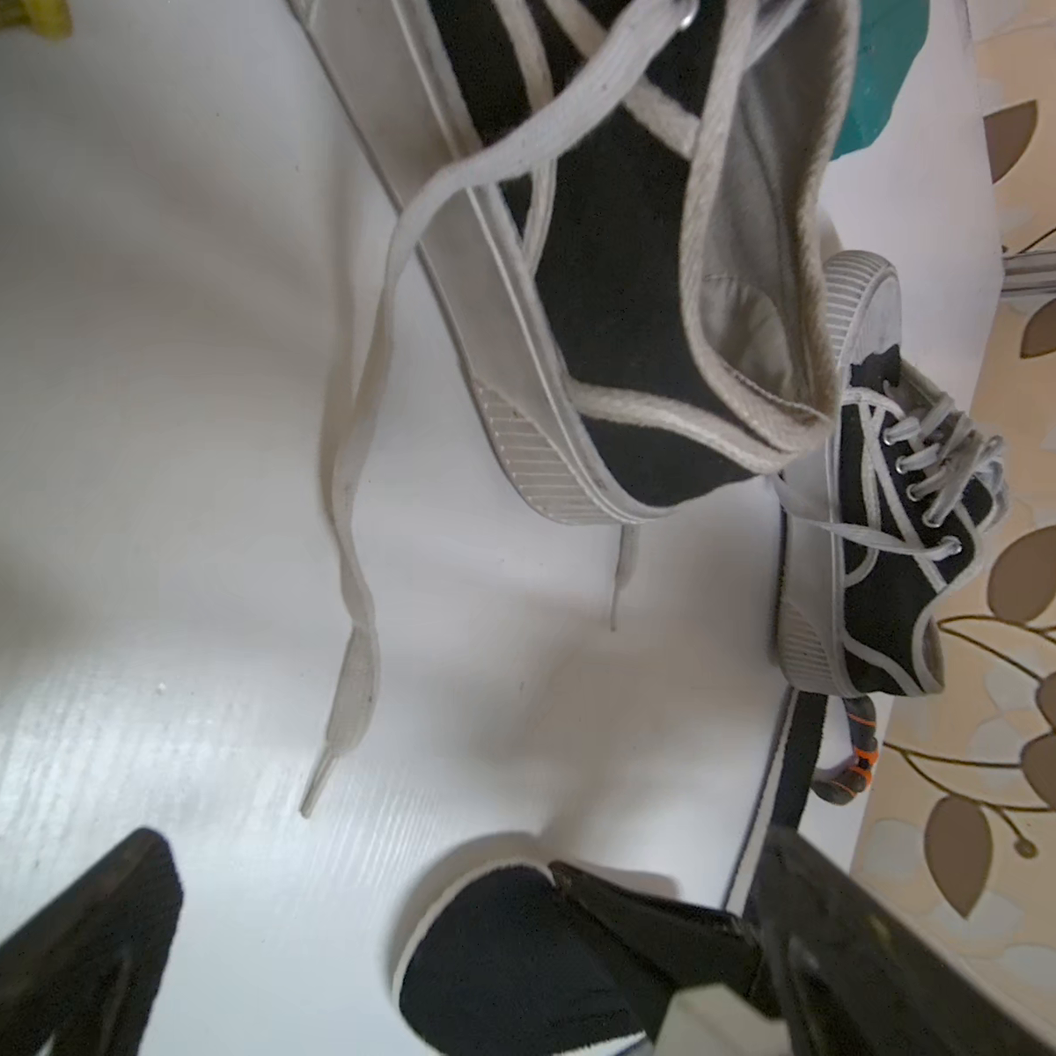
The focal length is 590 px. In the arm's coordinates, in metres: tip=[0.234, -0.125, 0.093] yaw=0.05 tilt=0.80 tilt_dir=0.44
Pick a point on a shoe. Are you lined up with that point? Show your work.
Shoe: pixel (894, 500)
Going straight down, the gripper lands at: (254, 693)
Offset right in the image ≈ 0.303 m
Offset up in the image ≈ 0.022 m
Image right, in the arm's axes = (cos(yaw), sin(yaw)) = (cos(0.05), sin(0.05)) = (0.999, 0.050)
Image up, in the arm's axes = (-sin(yaw), cos(yaw)) = (-0.050, 0.999)
Move = offset right * image right + offset up * image up = 0.303 * (0.999, 0.050) + 0.022 * (-0.050, 0.999) = (0.302, 0.037) m
Target = tip + move = (0.234, -0.125) + (0.302, 0.037) = (0.536, -0.088) m
Distance to move = sqrt(0.302^2 + 0.037^2) = 0.304 m
Lined up (within 0.02 m)? 0.304 >= 0.02, so no
